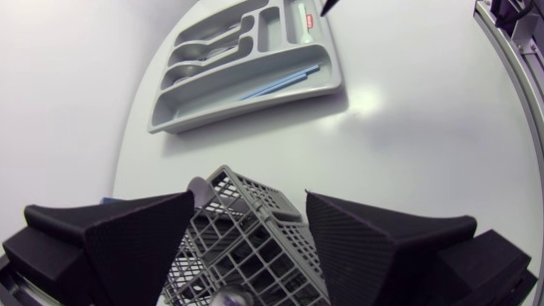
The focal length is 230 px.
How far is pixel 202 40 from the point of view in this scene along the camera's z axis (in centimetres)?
49.4

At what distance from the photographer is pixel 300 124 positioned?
1.028 ft

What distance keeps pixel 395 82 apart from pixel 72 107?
28.39 inches

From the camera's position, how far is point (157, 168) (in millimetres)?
432

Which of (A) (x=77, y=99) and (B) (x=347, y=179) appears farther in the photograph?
(A) (x=77, y=99)

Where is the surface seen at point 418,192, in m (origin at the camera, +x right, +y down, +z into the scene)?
(0.168, 0.048, 0.216)

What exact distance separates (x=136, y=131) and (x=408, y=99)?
607 millimetres

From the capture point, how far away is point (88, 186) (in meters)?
0.452

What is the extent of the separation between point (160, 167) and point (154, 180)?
3.2 centimetres

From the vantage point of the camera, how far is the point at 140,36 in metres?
0.644

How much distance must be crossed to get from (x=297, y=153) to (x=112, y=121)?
22.38 inches

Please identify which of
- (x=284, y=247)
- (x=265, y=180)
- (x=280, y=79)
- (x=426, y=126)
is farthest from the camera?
(x=280, y=79)

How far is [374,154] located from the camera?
25.5cm

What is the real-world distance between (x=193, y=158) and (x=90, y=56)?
1.647 feet

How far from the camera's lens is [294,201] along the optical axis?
0.284 metres

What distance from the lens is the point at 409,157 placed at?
232 millimetres

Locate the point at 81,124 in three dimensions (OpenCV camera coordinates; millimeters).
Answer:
(-516, -70, 448)

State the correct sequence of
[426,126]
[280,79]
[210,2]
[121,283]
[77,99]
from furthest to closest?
[210,2] > [77,99] > [280,79] > [426,126] > [121,283]

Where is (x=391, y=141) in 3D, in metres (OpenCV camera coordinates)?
(0.146, -0.013, 0.249)

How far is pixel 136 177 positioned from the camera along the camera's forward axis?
1.524ft

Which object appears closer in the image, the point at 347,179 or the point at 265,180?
the point at 347,179

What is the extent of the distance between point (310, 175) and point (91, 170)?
0.566 meters
